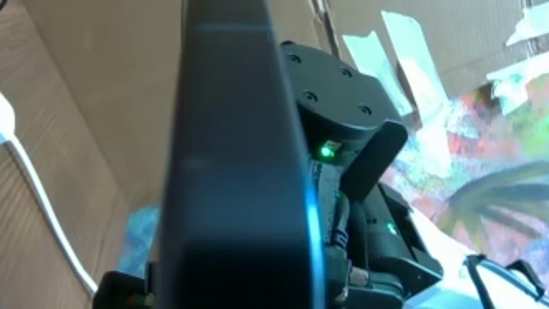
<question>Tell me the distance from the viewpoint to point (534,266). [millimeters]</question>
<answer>1156 millimeters</answer>
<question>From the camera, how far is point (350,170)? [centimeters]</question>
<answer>24.4 centimeters</answer>
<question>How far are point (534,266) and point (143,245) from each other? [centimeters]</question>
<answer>78.4 centimeters</answer>
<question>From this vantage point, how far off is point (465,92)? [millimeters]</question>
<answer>994 millimeters</answer>
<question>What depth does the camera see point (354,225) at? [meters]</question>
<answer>0.277 meters</answer>
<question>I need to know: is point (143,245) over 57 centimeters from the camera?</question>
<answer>yes</answer>
